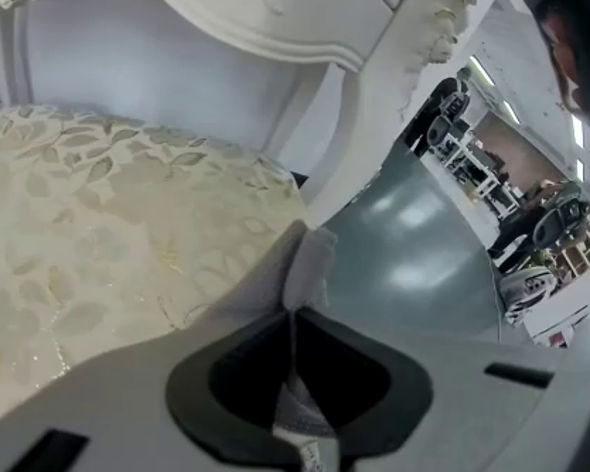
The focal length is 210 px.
> How much distance lies between the thin pale grey cloth seen at (307, 262) and the spot at (156, 129), point to point? A rough figure will do.
17 centimetres or so.
> From the camera, how far is the thin pale grey cloth seen at (307, 262)? A rough figure will do.
It's roughly 11 centimetres from the lens.
> Determine the distance from the spot at (337, 164) to the spot at (217, 355). A rough figure will do.
I get 24 centimetres.
> The spot at (282, 78) and the spot at (262, 337): which is further from the camera?
The spot at (282, 78) is farther.
